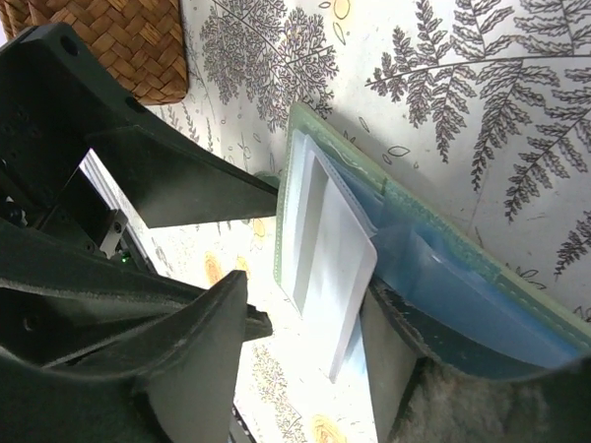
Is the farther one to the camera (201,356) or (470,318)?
(470,318)

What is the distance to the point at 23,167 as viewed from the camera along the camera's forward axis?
16.0 cm

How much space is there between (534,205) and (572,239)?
0.012 meters

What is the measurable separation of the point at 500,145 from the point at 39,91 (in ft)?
0.564

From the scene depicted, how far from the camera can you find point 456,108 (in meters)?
0.119

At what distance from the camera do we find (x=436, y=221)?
5.07 inches

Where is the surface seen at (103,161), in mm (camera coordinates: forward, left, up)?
(199, 89, 28)

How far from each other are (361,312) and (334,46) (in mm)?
95

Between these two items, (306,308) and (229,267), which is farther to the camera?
(229,267)

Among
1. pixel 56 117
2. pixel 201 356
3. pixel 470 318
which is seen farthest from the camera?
pixel 56 117

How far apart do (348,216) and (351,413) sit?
11.4 centimetres

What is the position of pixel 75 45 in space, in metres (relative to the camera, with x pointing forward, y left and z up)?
(0.174, 0.089, 0.071)

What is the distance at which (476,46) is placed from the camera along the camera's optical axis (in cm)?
11.0

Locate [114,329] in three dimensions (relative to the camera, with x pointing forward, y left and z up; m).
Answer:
(0.149, 0.063, -0.038)

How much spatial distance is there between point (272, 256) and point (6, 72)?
0.467 feet

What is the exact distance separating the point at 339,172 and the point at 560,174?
7.2 centimetres

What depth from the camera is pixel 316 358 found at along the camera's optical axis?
0.214m

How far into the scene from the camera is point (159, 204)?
0.215 m

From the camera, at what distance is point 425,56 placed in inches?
4.86

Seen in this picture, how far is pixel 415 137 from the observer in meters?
0.134

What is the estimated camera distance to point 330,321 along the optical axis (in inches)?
6.88

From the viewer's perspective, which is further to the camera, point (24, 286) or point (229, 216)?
point (229, 216)

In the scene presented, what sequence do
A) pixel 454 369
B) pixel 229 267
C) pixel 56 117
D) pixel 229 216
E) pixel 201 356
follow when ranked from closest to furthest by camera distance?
pixel 454 369 → pixel 201 356 → pixel 56 117 → pixel 229 216 → pixel 229 267
